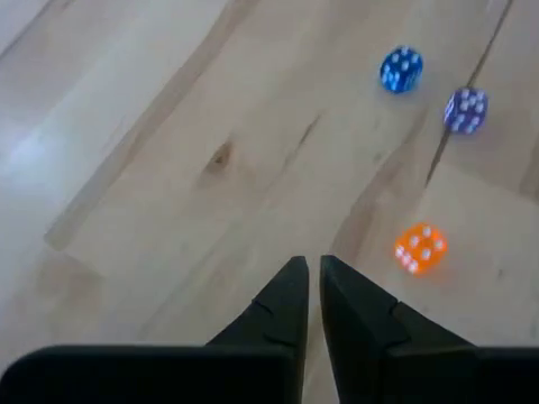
distance from the tiny purple die @ 466,110 to the blue die @ 402,67 = 3 centimeters
the small orange die @ 421,246 grasp width = 2 centimeters
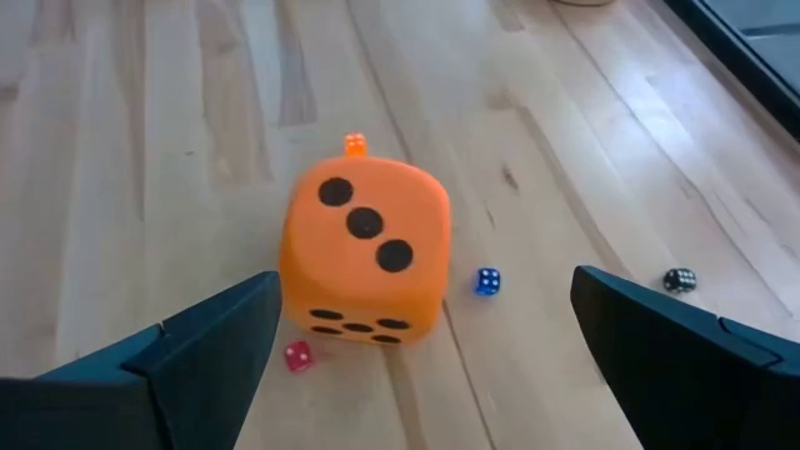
the orange die @ 365,245 grasp width = 8 centimeters
